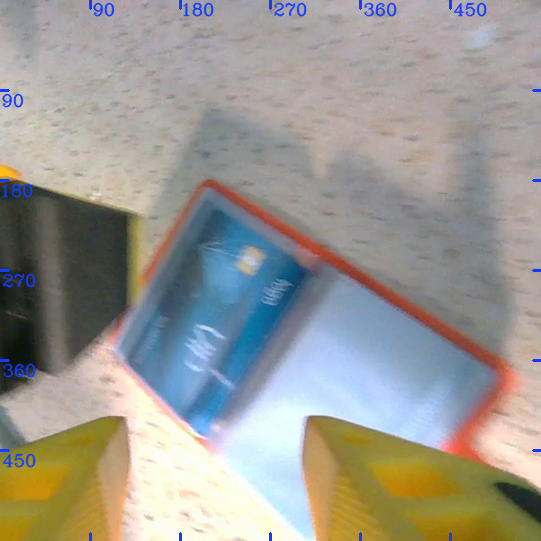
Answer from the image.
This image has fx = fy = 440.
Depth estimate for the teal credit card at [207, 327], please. About 19.5 cm from the camera.
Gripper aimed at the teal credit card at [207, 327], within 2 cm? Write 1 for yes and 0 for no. 0
